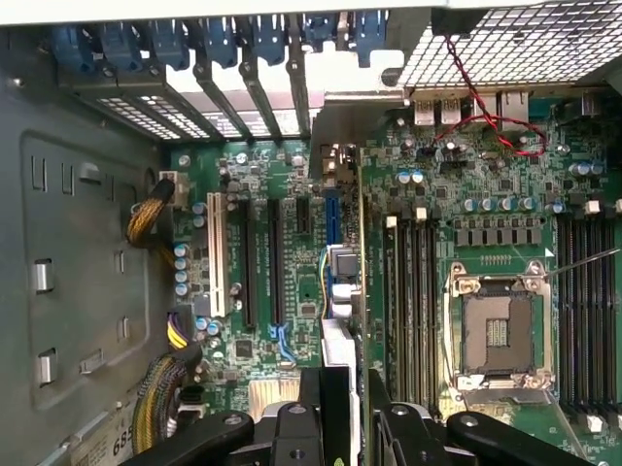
At what distance from the camera does the empty CPU socket appear? Use a full sentence.
Relative to the camera, the empty CPU socket sits at a depth of 27.2 cm.

Measured side to side, is the empty CPU socket larger than 2 cm?
Yes.

